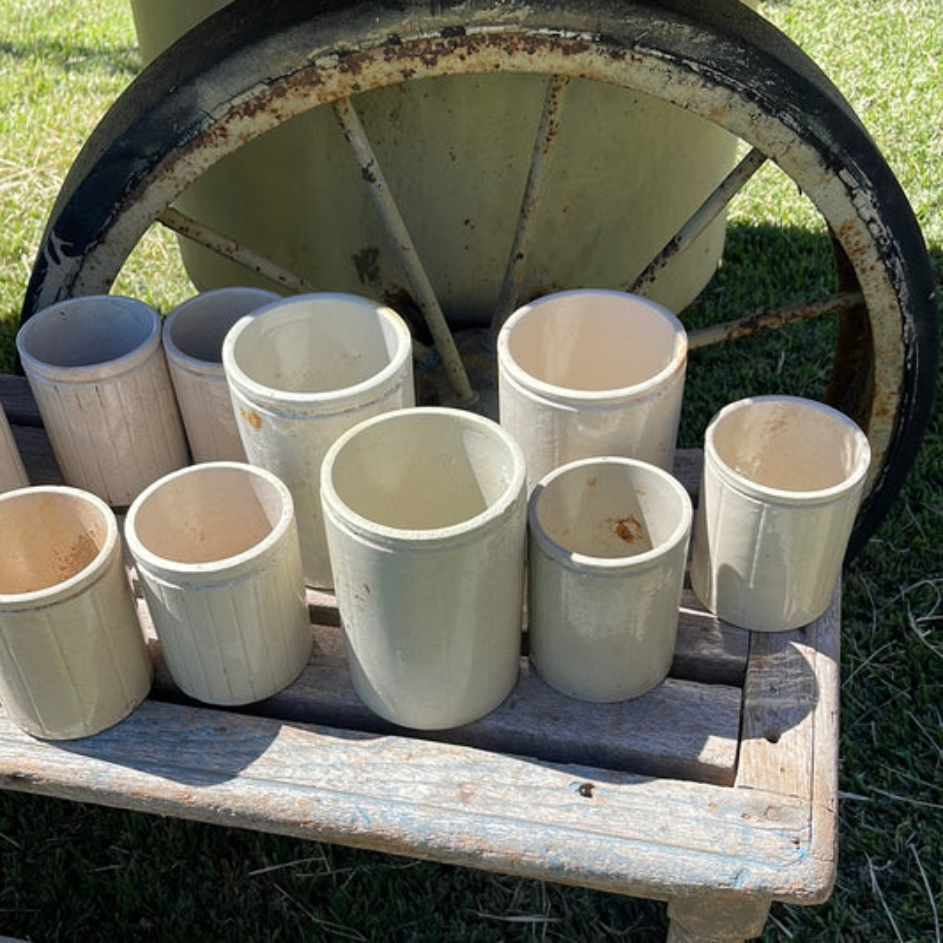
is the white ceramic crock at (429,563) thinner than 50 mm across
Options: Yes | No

No

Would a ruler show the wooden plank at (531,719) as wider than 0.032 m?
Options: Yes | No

Yes

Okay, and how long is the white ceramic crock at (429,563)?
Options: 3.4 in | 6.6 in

6.6 in

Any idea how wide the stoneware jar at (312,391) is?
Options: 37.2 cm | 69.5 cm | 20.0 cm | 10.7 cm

10.7 cm

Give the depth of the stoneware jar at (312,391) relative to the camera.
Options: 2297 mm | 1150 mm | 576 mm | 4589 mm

1150 mm

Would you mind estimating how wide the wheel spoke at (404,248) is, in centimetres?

1.2 cm

